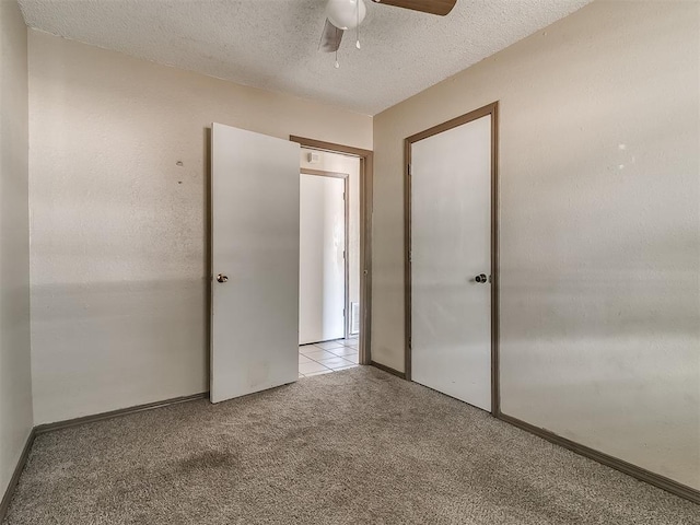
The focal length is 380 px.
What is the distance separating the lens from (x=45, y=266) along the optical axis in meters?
2.24

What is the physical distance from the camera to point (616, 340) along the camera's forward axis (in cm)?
192

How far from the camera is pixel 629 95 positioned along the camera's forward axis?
187cm

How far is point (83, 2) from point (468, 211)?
2591 mm

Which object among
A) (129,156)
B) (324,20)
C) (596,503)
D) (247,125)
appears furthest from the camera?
(247,125)

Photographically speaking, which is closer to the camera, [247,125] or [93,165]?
[93,165]

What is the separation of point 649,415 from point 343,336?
3.32m

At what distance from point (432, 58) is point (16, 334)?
9.57ft

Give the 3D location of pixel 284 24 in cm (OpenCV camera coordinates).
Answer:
(-38, -137, 217)

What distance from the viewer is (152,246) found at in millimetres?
2584

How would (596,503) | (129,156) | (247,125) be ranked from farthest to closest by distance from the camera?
(247,125), (129,156), (596,503)

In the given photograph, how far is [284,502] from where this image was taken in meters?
1.61

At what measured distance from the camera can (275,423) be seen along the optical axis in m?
2.38

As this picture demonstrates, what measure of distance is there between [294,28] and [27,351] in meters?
2.41

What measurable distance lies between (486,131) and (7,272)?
2.81 m

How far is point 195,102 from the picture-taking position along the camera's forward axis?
2756 millimetres

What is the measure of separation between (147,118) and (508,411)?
10.2ft

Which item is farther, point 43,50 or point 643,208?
point 43,50

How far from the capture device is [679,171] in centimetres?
170

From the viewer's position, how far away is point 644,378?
1.82m

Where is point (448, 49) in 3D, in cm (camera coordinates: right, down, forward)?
(64, -138, 244)

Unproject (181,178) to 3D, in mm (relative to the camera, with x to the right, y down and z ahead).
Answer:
(-1214, -601, 2695)

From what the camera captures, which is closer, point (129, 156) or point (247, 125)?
point (129, 156)
